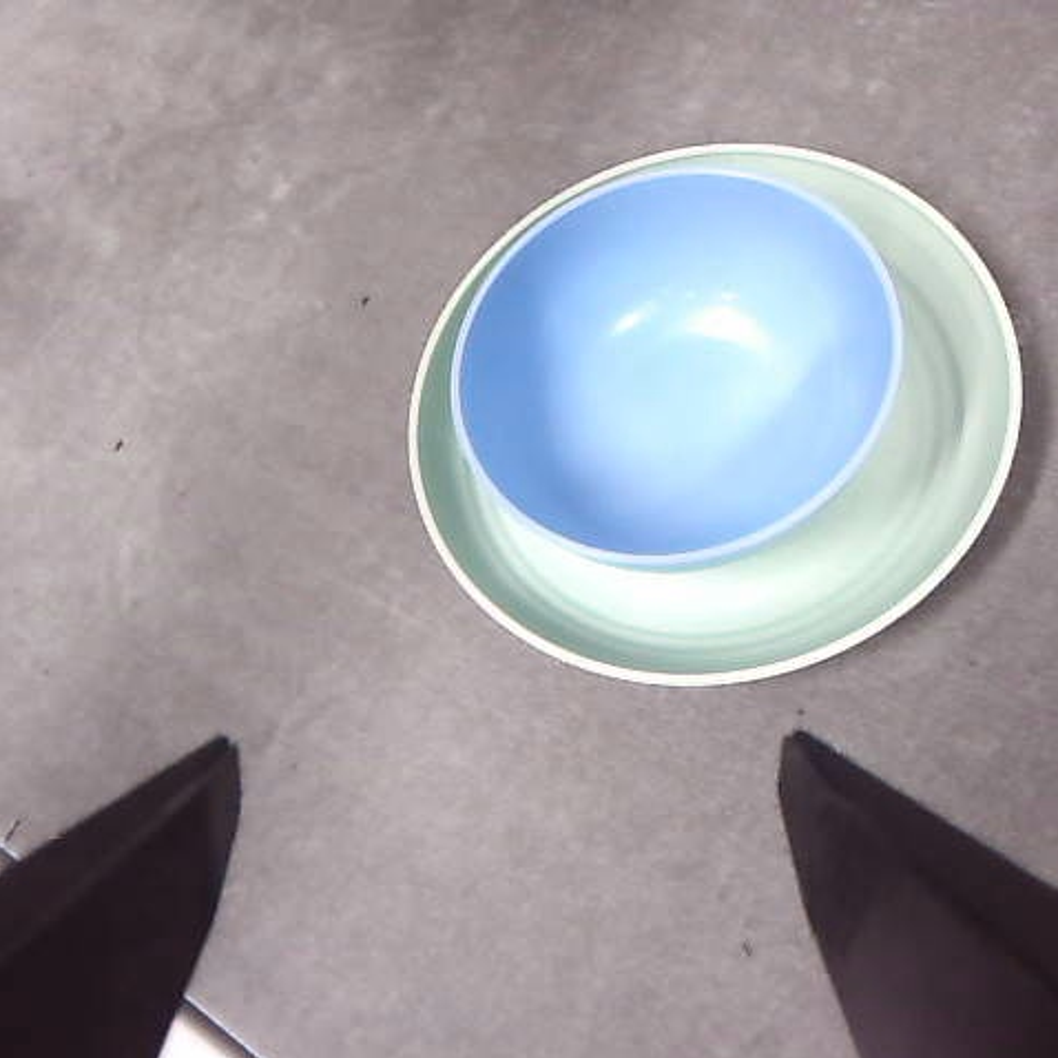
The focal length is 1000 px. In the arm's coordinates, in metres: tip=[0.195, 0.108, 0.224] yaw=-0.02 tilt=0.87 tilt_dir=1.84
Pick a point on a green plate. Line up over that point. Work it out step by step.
Green plate: pixel (773, 609)
Where the gripper would land: (725, 914)
Offset right in the picture ≈ 0.025 m
Offset up in the picture ≈ 0.091 m
Picture right, in the arm's axes = (cos(yaw), sin(yaw)) = (cos(-0.02), sin(-0.02)) = (1.000, -0.020)
Picture up, in the arm's axes = (-sin(yaw), cos(yaw)) = (0.020, 1.000)
Move = offset right × picture right + offset up × picture up = 0.025 × (1.000, -0.020) + 0.091 × (0.020, 1.000) = (0.027, 0.090) m
New position = tip + move = (0.195, 0.108) + (0.027, 0.090) = (0.222, 0.198) m
Distance to move = √(0.027² + 0.090²) = 0.094 m
Lined up to begin with (within 0.02 m)? 0.094 ≥ 0.02, so no
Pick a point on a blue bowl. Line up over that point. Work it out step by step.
Blue bowl: pixel (676, 364)
Where the gripper would land: (725, 914)
Offset right in the picture ≈ 0.000 m
Offset up in the picture ≈ 0.192 m
Picture right, in the arm's axes = (cos(yaw), sin(yaw)) = (cos(-0.02), sin(-0.02)) = (1.000, -0.020)
Picture up, in the arm's axes = (-sin(yaw), cos(yaw)) = (0.020, 1.000)
Move = offset right × picture right + offset up × picture up = 0.000 × (1.000, -0.020) + 0.192 × (0.020, 1.000) = (0.004, 0.192) m
New position = tip + move = (0.195, 0.108) + (0.004, 0.192) = (0.199, 0.300) m
Distance to move = √(0.004² + 0.192²) = 0.192 m
Lined up to begin with (within 0.02 m)? 0.192 ≥ 0.02, so no
